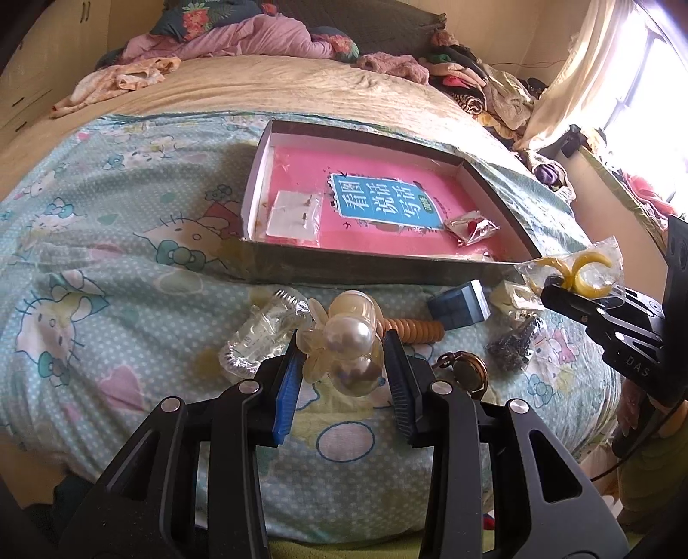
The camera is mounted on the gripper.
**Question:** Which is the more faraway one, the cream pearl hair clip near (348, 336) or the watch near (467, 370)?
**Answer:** the watch

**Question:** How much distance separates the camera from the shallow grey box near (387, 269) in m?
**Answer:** 0.185 m

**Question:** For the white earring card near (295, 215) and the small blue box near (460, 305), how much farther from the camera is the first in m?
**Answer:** 0.035 m

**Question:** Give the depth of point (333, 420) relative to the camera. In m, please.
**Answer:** 0.141 m

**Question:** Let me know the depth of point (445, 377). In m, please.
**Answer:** 0.174 m

